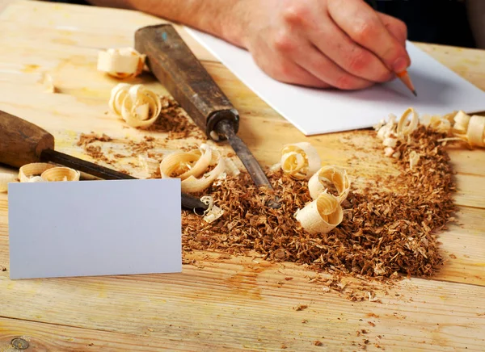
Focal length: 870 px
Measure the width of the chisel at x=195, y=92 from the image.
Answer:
27mm
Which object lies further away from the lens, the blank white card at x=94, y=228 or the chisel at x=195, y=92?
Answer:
The chisel
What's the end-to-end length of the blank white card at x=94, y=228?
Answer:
86mm
